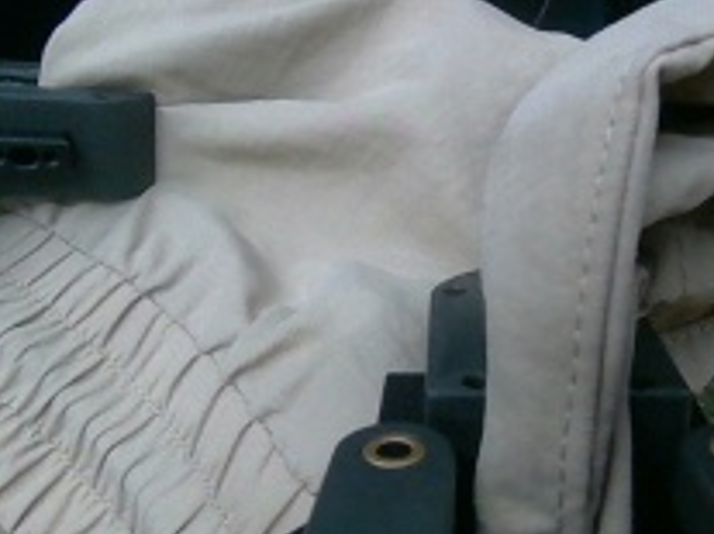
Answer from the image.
real distance the spot at (425, 56) to the gathered waistband near (67, 356) (cm):
9.5
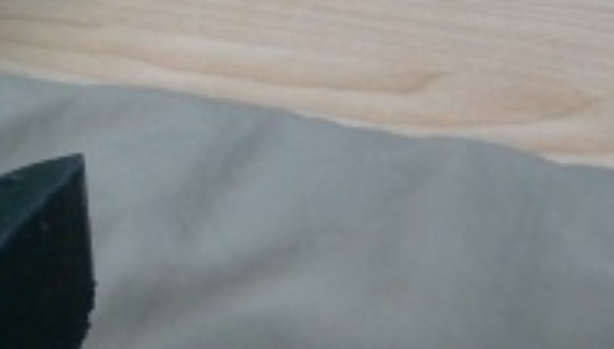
real distance the cloth near (324, 314) to the spot at (246, 340) (cm):
1.9
